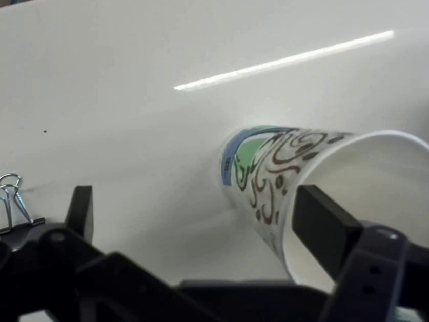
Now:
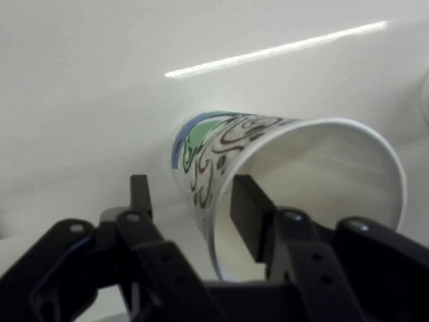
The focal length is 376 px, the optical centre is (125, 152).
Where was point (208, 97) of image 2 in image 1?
[248, 110]
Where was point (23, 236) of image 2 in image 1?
hidden
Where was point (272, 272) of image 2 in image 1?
on the gripper
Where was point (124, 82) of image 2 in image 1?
[172, 99]
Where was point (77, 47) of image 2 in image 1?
[130, 68]
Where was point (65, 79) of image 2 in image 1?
[119, 97]
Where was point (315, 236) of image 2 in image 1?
on the gripper
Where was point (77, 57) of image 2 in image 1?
[129, 78]
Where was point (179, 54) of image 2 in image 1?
[221, 72]
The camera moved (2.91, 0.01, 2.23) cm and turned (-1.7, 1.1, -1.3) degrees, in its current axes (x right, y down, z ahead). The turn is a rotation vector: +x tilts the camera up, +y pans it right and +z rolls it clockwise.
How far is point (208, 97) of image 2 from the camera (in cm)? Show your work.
Match in image 1: (248, 110)
Lens distortion: small
Without the rotation = (248, 110) rotated by (1.7, -1.1, 1.3) degrees = (242, 102)
Shift in x = 242 − 208 = 34 px
Pixels from centre = 242 − 125 = 117 px
Depth = (focal length × move right − pixels from centre × move ahead) ÷ shift = (376 × 2.91 − 117 × 2.23) ÷ 34 = (1094.16 − 260.91) ÷ 34 = 833.25 ÷ 34 = 24.5 cm
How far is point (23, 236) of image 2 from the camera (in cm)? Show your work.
Match in image 1: hidden, so can't triangulate
Estimated depth ≈ 25.7 cm
